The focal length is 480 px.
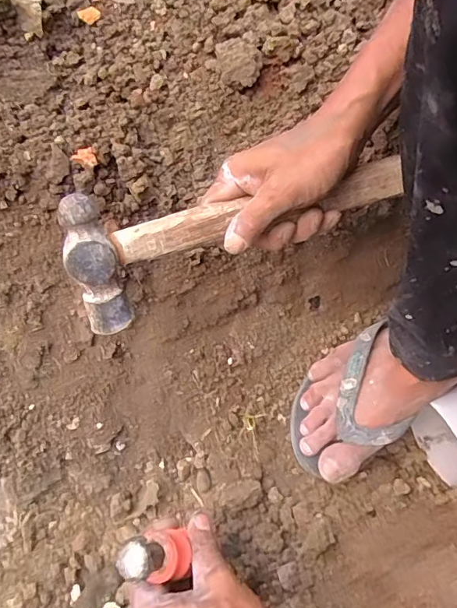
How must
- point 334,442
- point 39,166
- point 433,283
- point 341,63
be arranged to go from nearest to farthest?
point 433,283 → point 39,166 → point 341,63 → point 334,442

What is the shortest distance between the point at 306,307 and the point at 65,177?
0.27 metres

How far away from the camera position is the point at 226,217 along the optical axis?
0.36 m

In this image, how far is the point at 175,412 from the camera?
497 mm

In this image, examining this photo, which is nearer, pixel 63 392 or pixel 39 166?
pixel 39 166

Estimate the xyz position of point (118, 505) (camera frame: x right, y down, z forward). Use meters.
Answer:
(-0.108, 0.193, 0.487)

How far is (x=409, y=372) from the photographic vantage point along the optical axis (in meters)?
0.46

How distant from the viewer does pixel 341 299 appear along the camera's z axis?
1.686 feet

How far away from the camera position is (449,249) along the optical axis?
30.3 cm

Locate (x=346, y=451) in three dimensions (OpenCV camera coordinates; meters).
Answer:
(0.110, 0.135, 0.479)

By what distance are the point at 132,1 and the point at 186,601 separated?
483 mm

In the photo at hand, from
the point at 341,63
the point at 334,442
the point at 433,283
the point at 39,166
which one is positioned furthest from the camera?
the point at 334,442

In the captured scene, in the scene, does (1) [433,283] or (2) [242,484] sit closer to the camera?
(1) [433,283]

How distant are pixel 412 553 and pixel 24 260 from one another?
411 mm

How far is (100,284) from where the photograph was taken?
1.167 feet

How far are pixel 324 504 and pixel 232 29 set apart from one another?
463 mm

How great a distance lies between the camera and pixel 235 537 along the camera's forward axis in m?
0.48

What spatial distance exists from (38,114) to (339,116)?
25.4cm

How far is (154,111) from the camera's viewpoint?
425 millimetres

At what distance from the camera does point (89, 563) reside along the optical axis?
46.9cm

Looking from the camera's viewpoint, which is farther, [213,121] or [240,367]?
[240,367]

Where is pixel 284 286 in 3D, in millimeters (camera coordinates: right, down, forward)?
(54, -20, 483)

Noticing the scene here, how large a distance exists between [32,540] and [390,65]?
19.93 inches
